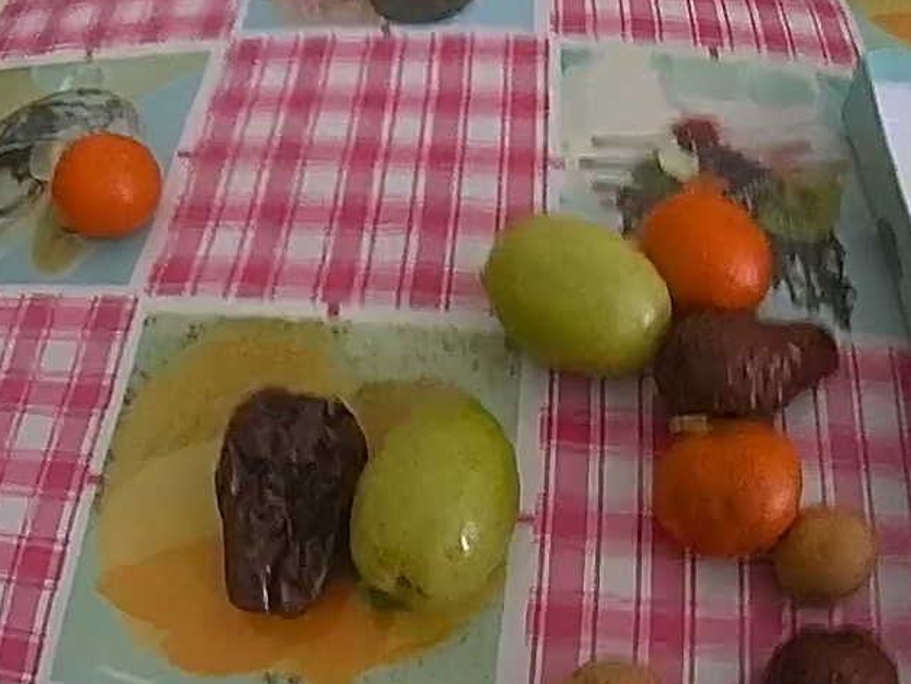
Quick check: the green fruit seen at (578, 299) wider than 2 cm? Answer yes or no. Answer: yes
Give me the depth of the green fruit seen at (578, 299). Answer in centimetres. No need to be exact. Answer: The distance between the lens and the green fruit seen at (578, 299) is 21 cm.
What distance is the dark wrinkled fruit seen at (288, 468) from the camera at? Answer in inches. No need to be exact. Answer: Seen from the camera, the dark wrinkled fruit seen at (288, 468) lies at a depth of 8 in.
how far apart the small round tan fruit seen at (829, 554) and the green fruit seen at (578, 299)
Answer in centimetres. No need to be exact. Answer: The direct distance between the small round tan fruit seen at (829, 554) and the green fruit seen at (578, 299) works out to 9 cm.
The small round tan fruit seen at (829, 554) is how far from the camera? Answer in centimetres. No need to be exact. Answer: The distance between the lens and the small round tan fruit seen at (829, 554) is 18 cm.
